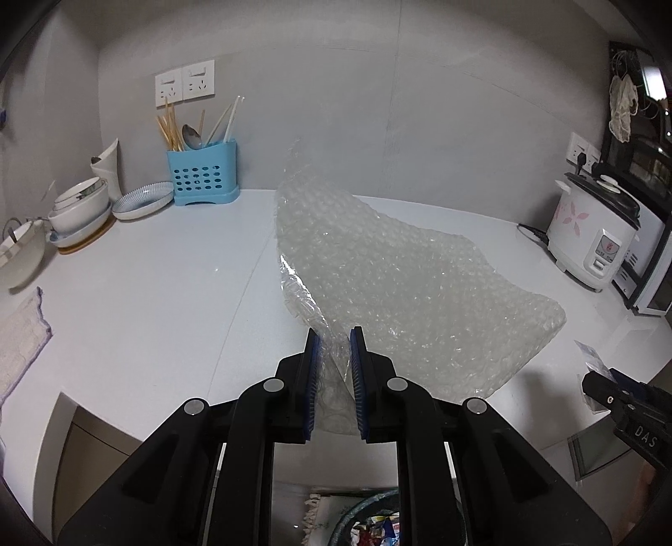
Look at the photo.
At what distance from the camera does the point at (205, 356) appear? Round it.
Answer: 9 inches
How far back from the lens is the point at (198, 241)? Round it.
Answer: 15 inches
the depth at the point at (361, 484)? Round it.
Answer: 6 inches
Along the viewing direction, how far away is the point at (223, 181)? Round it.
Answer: 19 inches
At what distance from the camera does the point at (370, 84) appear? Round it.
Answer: 16 inches
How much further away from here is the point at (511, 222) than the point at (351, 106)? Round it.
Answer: 5 inches
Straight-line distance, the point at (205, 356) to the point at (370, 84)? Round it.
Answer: 21 inches
